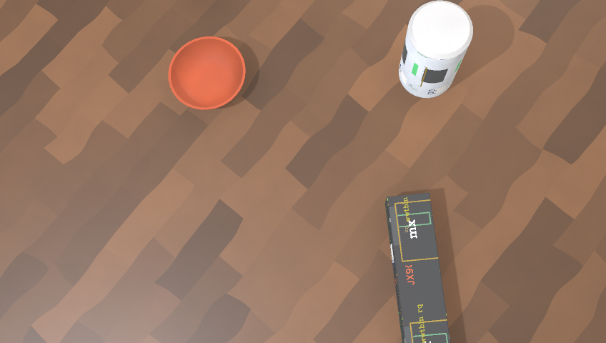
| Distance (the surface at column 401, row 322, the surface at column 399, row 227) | 10 centimetres |
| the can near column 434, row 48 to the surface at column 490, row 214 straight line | 21 centimetres |
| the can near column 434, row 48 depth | 62 centimetres |
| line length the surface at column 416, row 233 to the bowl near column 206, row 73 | 32 centimetres |
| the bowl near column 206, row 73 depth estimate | 76 centimetres |
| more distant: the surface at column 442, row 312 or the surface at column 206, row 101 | the surface at column 206, row 101 |
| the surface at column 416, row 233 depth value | 66 centimetres |
